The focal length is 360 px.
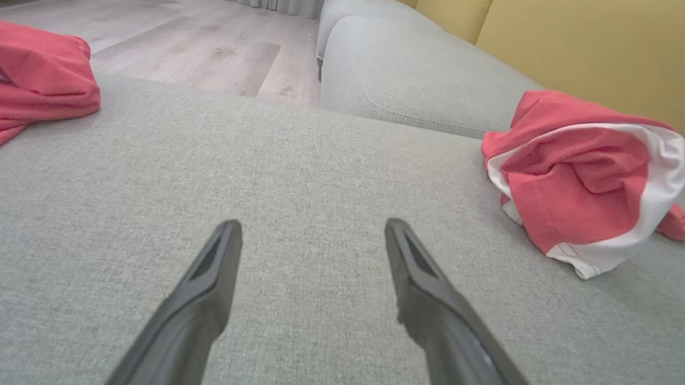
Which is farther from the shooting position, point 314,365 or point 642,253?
point 642,253

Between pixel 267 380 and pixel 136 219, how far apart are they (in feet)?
0.397

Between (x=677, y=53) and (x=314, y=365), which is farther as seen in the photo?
(x=677, y=53)

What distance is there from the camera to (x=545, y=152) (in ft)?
0.846

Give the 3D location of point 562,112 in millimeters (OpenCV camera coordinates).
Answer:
(149, -54, 256)

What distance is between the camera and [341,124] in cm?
39.2

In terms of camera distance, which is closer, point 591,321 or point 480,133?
point 591,321

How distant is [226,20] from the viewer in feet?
8.353

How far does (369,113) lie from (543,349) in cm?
49.8

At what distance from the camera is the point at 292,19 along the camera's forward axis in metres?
3.150

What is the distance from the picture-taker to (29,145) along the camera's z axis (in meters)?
0.240

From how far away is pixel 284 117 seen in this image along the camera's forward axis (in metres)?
0.372

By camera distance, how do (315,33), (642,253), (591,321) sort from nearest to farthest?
1. (591,321)
2. (642,253)
3. (315,33)

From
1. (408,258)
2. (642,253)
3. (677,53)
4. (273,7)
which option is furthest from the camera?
(273,7)

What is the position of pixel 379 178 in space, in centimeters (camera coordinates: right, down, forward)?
(2.9, -1.1, 29.4)

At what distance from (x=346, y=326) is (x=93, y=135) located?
0.242m

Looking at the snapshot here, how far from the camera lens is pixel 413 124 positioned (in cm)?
62.0

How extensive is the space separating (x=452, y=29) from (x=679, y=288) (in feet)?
5.952

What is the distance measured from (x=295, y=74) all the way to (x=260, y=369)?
70.05 inches

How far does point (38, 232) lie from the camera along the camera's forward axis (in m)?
0.178

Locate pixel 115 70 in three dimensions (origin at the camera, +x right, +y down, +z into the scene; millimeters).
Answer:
(-890, -480, 1345)

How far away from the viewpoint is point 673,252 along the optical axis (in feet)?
0.998

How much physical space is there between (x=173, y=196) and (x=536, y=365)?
225mm
